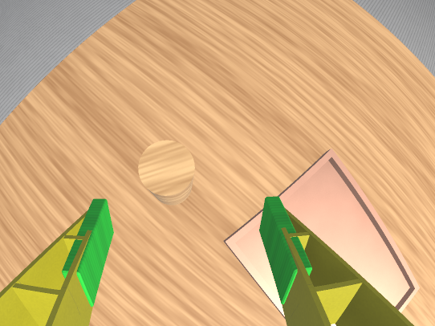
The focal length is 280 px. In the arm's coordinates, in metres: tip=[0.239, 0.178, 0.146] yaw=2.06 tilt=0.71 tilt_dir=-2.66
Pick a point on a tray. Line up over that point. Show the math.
Tray: pixel (339, 228)
Where the gripper would land if lowered straight down: (185, 222)
Error right in the picture ≈ 0.147 m
Error up in the picture ≈ -0.013 m
Picture right, in the arm's axes = (cos(yaw), sin(yaw)) = (cos(2.06), sin(2.06)) = (-0.470, 0.883)
Picture up, in the arm's axes = (-sin(yaw), cos(yaw)) = (-0.883, -0.470)
Move = error right * picture right + error up * picture up = 0.147 * (-0.470, 0.883) + (-0.013) * (-0.883, -0.470) = (-0.058, 0.136) m
Goal = tip + move = (0.239, 0.178) + (-0.058, 0.136) = (0.181, 0.314) m
Distance to move = sqrt((-0.058)^2 + 0.136^2) = 0.148 m
Already lined up (within 0.02 m)? 0.148 >= 0.02, so no
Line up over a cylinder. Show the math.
Cylinder: pixel (167, 171)
Where the gripper would land if lowered straight down: (185, 222)
Error right in the picture ≈ -0.011 m
Error up in the picture ≈ 0.031 m
Picture right, in the arm's axes = (cos(yaw), sin(yaw)) = (cos(2.06), sin(2.06)) = (-0.470, 0.883)
Picture up, in the arm's axes = (-sin(yaw), cos(yaw)) = (-0.883, -0.470)
Move = error right * picture right + error up * picture up = -0.011 * (-0.470, 0.883) + 0.031 * (-0.883, -0.470) = (-0.022, -0.024) m
Goal = tip + move = (0.239, 0.178) + (-0.022, -0.024) = (0.217, 0.154) m
Distance to move = sqrt((-0.022)^2 + (-0.024)^2) = 0.033 m
Already lined up (within 0.02 m)? 0.033 >= 0.02, so no
